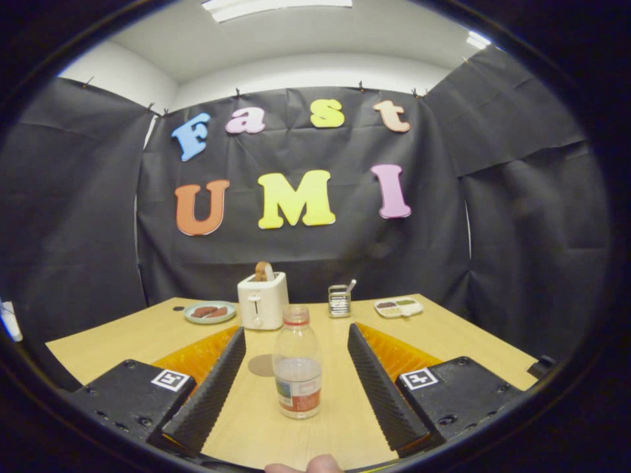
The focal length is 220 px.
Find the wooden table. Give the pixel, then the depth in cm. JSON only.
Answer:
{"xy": [461, 341], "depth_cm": 37.9}

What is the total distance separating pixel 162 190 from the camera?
0.969 metres

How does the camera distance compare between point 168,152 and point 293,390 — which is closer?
point 293,390

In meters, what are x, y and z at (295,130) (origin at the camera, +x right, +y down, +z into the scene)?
(-0.092, -0.647, 1.012)

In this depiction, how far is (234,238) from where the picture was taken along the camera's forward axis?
917 millimetres

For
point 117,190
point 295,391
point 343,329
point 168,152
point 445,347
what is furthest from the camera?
point 168,152

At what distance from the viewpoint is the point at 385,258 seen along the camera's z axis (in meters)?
0.913

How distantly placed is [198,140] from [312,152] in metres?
0.685

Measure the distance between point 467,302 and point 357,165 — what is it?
99.4 cm

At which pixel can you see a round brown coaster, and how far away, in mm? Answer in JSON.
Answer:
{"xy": [262, 365], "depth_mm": 356}

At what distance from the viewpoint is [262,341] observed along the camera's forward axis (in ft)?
1.547

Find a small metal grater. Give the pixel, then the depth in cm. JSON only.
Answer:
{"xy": [339, 301], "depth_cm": 68.5}

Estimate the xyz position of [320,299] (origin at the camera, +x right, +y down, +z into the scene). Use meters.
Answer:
(0.025, 0.308, 0.888)

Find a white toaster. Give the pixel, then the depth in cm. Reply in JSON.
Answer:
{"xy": [262, 301], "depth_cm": 55.8}

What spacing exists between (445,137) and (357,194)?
0.745m

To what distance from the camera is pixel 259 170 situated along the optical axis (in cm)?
97.7

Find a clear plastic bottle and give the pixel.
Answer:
(297, 363)

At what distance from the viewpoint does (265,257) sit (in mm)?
903

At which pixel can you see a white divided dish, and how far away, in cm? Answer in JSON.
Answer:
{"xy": [398, 306], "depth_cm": 65.6}

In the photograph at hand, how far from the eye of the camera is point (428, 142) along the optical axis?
3.241 ft

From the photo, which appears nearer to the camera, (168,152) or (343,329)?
(343,329)

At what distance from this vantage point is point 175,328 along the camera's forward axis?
0.475 meters

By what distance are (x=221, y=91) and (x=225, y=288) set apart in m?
1.541
